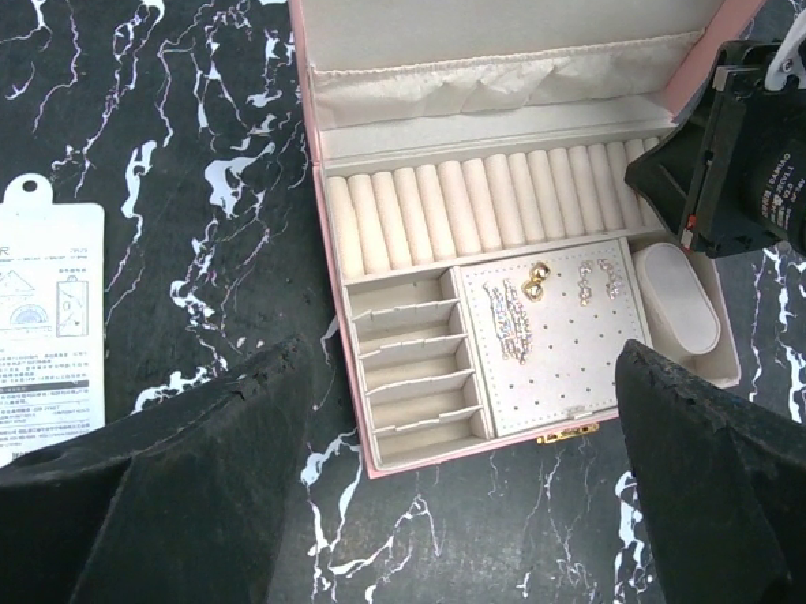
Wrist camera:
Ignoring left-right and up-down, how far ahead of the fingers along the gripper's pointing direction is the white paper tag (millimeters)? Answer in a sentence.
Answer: Looking down the gripper's axis, the fingertips are behind the white paper tag by 108 mm.
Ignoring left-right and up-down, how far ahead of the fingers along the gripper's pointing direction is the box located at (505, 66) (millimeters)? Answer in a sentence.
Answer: Looking down the gripper's axis, the fingertips are behind the box by 202 mm.
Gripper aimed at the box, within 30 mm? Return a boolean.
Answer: False
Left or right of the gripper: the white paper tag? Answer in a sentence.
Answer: In the photo, the white paper tag is found to the left of the gripper.
